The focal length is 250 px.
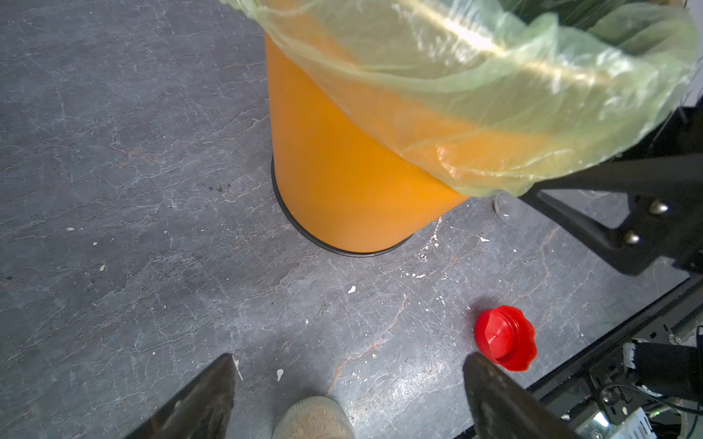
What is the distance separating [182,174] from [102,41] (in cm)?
21.3

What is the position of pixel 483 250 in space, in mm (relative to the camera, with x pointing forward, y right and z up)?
(373, 204, -40)

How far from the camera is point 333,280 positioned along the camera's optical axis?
0.307m

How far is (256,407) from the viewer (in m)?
0.253

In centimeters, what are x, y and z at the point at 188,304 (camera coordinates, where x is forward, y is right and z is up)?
(26.5, -17.3, -8.3)

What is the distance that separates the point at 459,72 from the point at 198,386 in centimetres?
12.1

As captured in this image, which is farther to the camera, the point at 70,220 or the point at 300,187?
the point at 70,220

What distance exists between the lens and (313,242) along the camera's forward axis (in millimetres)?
314

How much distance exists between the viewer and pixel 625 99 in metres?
0.080

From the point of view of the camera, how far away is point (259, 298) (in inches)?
11.11

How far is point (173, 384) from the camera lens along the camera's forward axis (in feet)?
0.795

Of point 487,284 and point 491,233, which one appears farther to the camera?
point 491,233

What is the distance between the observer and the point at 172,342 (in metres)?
0.252

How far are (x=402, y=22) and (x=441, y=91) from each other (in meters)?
0.023

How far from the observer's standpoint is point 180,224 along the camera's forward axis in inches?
11.23

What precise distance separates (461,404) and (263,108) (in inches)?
17.76

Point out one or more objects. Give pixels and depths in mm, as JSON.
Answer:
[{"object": "red lid", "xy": [506, 339], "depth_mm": 334}]

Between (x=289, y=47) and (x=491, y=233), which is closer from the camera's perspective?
(x=289, y=47)
